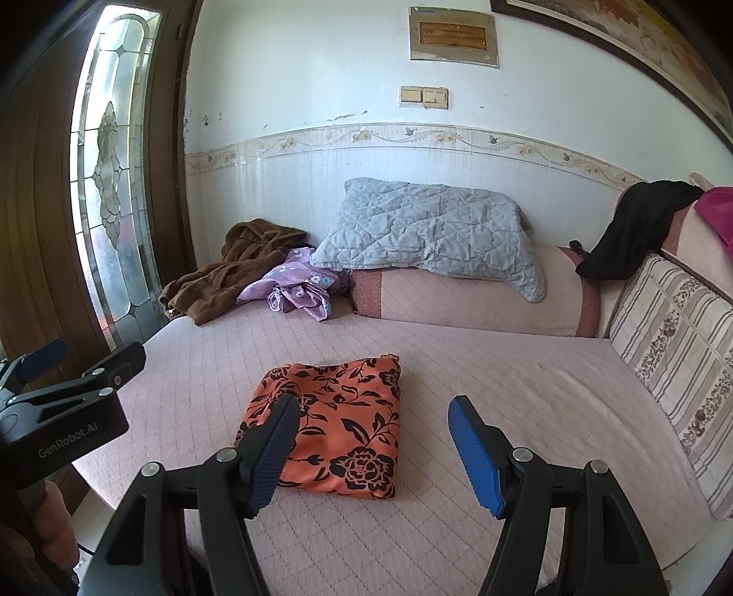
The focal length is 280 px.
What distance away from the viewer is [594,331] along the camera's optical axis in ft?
2.269

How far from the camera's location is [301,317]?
2.437ft

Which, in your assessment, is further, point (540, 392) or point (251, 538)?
point (540, 392)

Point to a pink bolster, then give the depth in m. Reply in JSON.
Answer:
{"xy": [471, 297], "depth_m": 0.725}

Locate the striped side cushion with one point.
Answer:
(678, 344)

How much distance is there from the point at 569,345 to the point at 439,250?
0.463 meters

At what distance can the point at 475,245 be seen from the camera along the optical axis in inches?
25.63

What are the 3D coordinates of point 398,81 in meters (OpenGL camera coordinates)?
(0.097, 0.850, -0.719)

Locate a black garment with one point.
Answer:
(637, 224)

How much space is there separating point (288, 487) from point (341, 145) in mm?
1023

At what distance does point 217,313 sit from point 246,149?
28.71 inches

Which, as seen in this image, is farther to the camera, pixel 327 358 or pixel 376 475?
pixel 327 358

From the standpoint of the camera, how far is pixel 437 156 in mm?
827

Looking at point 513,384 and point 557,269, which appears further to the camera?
point 557,269

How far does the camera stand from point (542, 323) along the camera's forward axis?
0.707 meters

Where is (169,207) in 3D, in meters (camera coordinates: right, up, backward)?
(-0.865, 0.492, -0.904)

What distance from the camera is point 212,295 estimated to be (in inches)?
28.95

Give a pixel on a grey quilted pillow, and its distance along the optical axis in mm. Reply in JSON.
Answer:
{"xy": [430, 233], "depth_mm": 675}

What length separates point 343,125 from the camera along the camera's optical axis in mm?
833

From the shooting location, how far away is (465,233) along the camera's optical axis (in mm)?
668

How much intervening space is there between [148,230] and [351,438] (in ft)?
3.668
